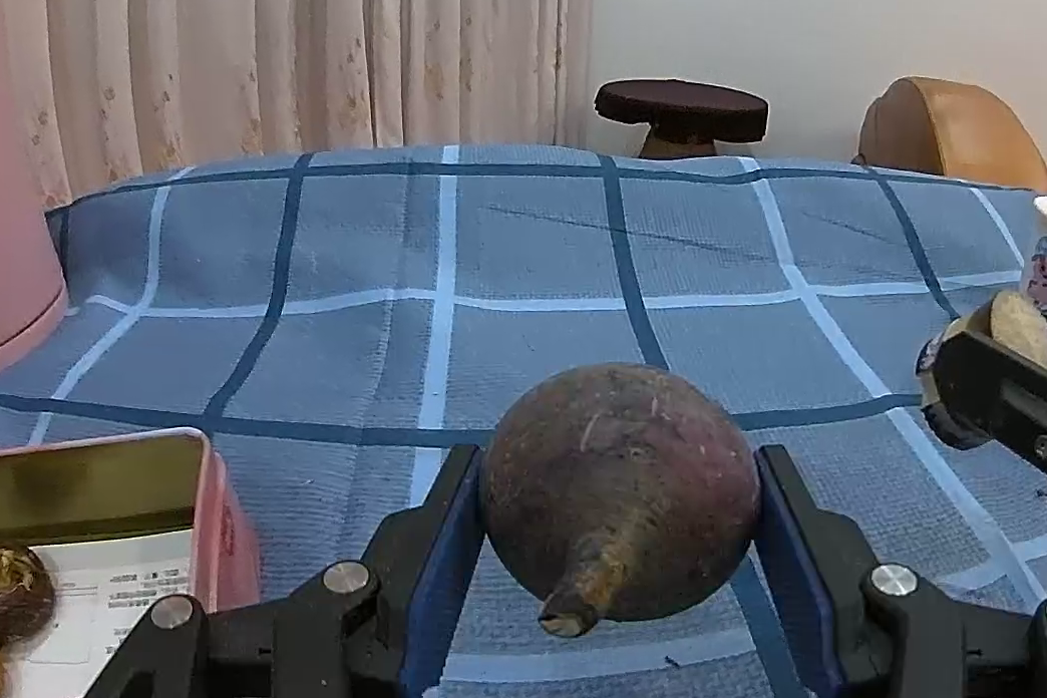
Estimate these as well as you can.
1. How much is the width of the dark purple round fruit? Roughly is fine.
5 cm
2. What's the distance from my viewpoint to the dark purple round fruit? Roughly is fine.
9 cm
